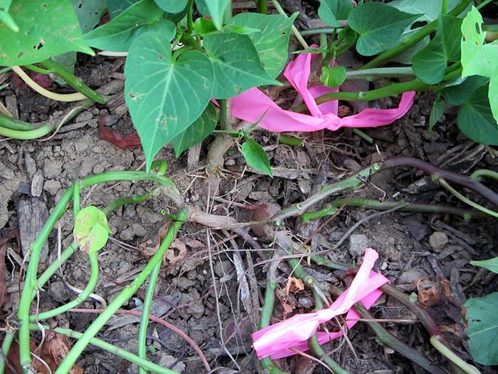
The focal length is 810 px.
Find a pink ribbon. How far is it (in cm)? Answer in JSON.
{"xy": [319, 113], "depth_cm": 82.3}
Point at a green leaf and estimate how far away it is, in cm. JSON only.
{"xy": [164, 90], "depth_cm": 65.4}
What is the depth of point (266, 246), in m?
0.808
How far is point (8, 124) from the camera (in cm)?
79.4
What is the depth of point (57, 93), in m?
0.811
